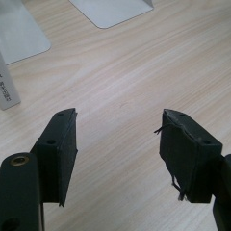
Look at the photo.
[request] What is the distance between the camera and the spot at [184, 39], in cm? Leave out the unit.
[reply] 25.1
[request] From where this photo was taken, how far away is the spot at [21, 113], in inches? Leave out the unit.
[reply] 6.6
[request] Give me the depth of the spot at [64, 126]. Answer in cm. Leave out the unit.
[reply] 8.7
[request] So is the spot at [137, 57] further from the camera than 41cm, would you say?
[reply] No.
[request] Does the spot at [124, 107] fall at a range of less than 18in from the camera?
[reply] Yes.
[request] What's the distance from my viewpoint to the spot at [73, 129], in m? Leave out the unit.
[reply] 0.096
